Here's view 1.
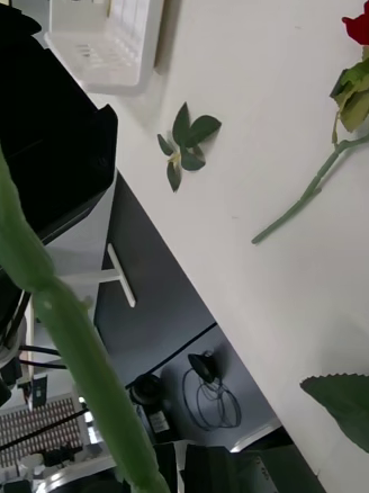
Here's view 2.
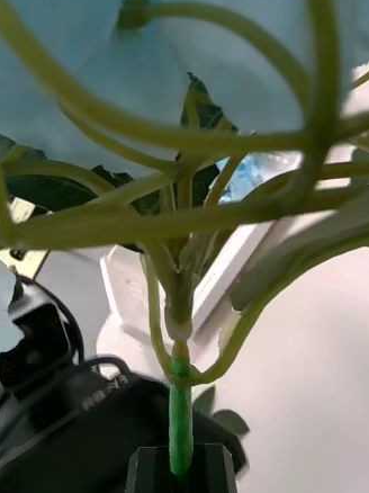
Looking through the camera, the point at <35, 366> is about 0.25 m away.
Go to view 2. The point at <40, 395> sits 0.25 m from the camera.
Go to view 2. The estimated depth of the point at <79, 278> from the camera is 2.34 m.
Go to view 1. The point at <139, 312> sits 3.15 m from the camera.
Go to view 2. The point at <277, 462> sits 0.44 m from the camera.
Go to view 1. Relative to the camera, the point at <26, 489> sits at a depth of 0.44 m.
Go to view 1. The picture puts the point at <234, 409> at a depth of 2.10 m.
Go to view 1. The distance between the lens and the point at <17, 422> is 3.97 m.
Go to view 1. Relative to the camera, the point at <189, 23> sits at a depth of 0.57 m.
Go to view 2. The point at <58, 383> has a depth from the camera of 0.25 m.
